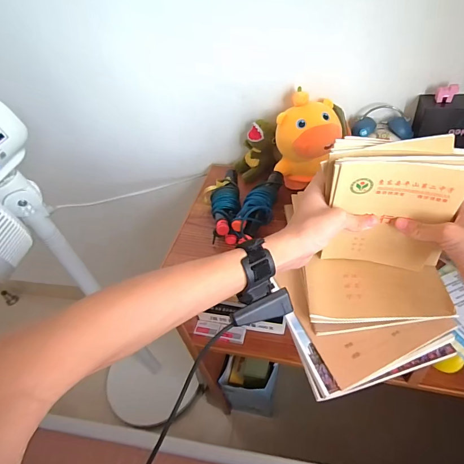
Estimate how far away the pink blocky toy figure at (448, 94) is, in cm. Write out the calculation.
Edge pixels: (435, 92), (458, 92)
Physical size ≈ 4.0 cm
Size in pixels = 458 - 435 = 23 px
Focal length ≈ 330 px
Distance from the camera = focal length × physical size / size in pixels = 330 × 4.0 / 23 = 57.4 cm
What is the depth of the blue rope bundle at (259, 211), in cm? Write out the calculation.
Edge pixels: (276, 171), (238, 243)
Physical size ≈ 15.0 cm
Size in pixels = √((276 - 238)² + (243 - 171)²) = 81 px
Distance from the camera = focal length × physical size / size in pixels = 330 × 15.0 / 81 = 61.1 cm
